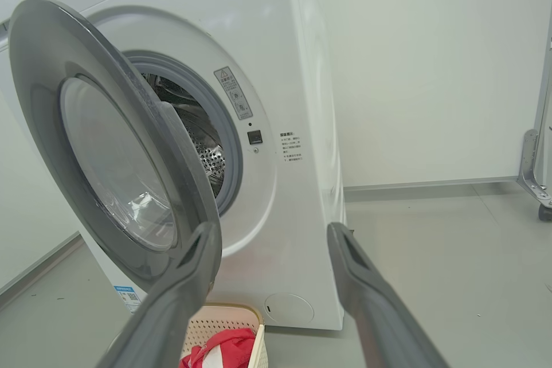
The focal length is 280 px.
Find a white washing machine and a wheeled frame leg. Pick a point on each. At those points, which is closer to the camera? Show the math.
White washing machine: at (124, 66), depth ≈ 23.8 cm
Wheeled frame leg: at (549, 207), depth ≈ 75.1 cm
Depths: 23.8 < 75.1
Answer: white washing machine
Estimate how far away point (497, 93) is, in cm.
76.9
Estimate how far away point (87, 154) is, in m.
0.51
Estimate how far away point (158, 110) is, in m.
0.25
